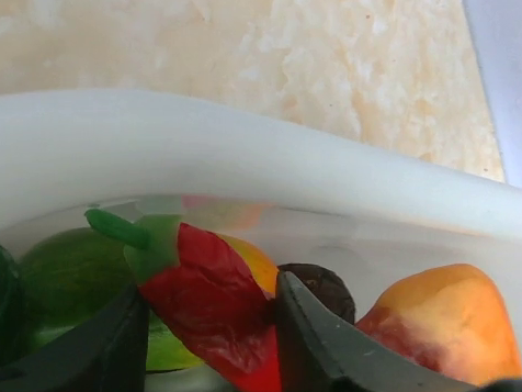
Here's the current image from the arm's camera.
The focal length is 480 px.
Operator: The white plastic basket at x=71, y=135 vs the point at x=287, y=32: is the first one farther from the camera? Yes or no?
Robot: no
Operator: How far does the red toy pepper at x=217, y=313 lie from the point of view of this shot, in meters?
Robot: 0.126 meters
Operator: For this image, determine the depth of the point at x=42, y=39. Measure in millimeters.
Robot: 187 millimeters
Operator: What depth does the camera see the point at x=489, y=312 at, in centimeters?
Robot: 15.7 centimeters
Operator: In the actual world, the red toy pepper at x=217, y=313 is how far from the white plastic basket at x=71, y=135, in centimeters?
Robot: 6.5 centimeters
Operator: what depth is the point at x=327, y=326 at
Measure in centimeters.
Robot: 9.9 centimeters
